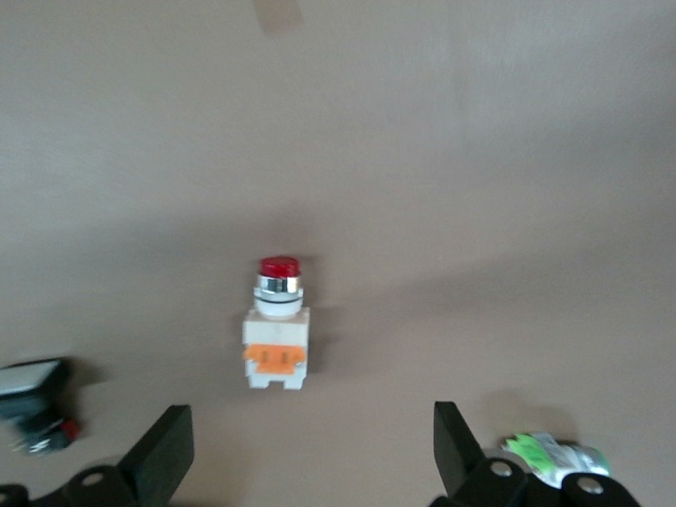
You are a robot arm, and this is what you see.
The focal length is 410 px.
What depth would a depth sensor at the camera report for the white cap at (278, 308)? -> 9.5 inches
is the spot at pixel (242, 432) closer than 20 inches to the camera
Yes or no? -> Yes
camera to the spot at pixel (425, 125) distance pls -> 9.4 inches
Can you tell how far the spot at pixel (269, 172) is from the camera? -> 9.6 inches
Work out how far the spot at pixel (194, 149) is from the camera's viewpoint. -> 9.4 inches
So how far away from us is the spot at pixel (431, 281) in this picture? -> 10.4 inches
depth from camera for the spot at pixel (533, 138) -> 9.6 inches
